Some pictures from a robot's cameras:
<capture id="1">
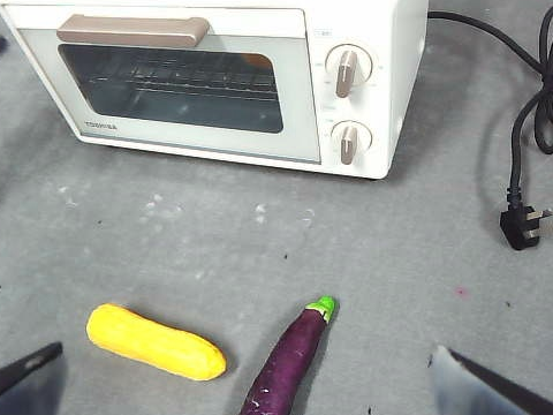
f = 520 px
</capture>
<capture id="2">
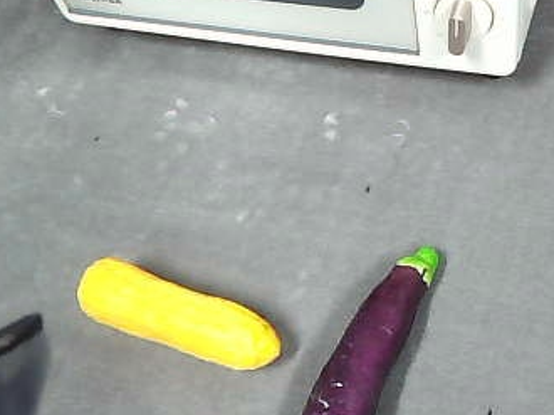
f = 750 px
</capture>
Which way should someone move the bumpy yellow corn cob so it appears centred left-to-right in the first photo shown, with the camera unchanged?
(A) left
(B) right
B
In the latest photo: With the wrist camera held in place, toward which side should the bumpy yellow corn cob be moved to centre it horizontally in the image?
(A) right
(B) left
A
